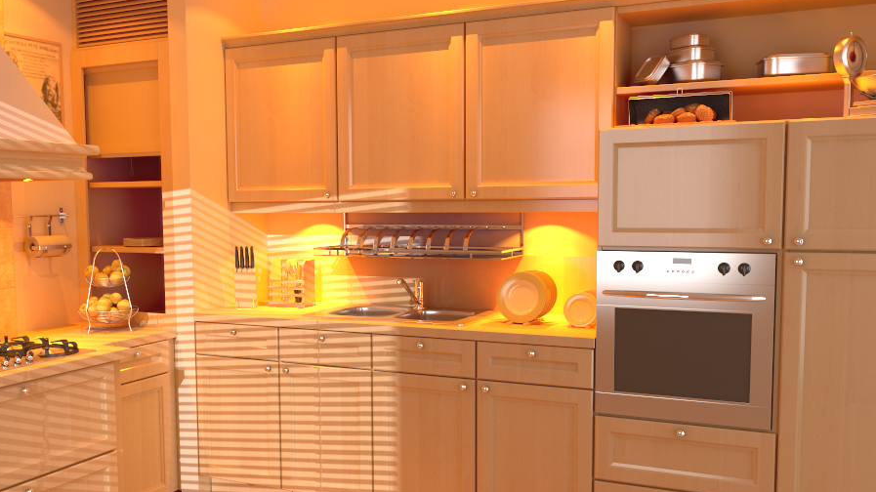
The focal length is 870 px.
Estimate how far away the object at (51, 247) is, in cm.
394.8
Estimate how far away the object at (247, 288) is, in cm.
408.7
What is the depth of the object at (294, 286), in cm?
415.7
